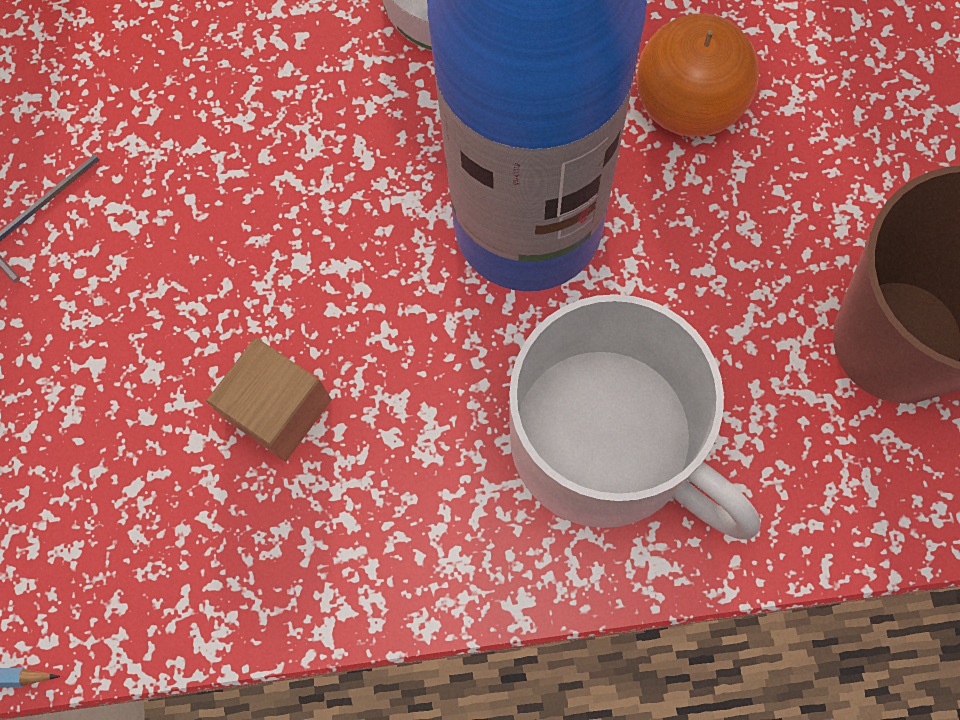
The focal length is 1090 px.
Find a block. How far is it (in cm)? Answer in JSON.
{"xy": [270, 398], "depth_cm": 49.1}
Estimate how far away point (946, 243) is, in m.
0.50
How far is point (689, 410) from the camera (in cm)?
50.7
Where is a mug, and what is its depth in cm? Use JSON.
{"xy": [621, 417], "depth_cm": 51.8}
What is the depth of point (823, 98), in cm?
56.9
